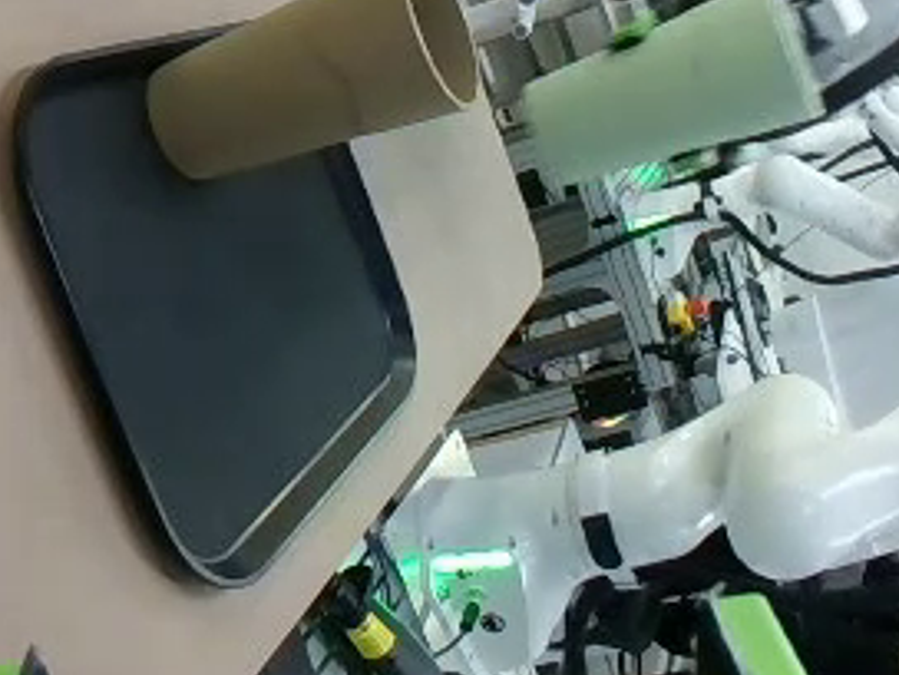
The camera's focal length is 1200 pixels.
Q1. Measured from the camera's view, what's the offset of the black tray at (239, 312) from the tan cup at (371, 54) in left/right, up/down and forward/back? Answer in cm. Use signs: + is right and down and forward.
A1. -7.3, +12.7, +9.3

Q2. Fingers open to 3.4 centimeters. Is the tan cup narrow enough for them?
A2. Nope

